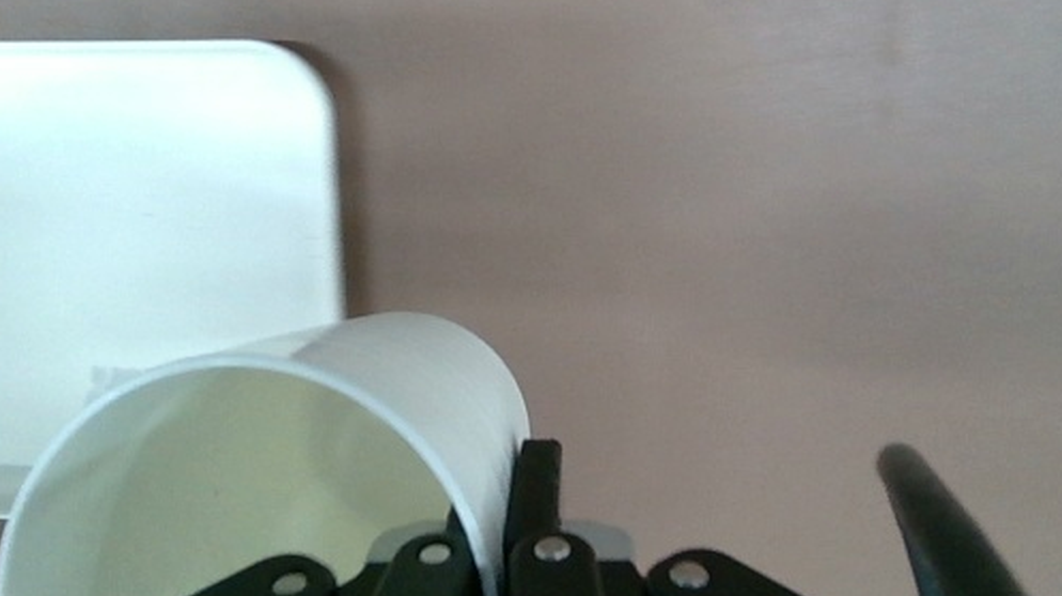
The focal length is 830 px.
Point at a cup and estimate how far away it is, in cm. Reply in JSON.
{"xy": [313, 443], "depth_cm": 19.3}
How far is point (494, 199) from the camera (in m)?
0.351
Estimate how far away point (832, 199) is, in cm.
33.9
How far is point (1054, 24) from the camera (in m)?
0.320
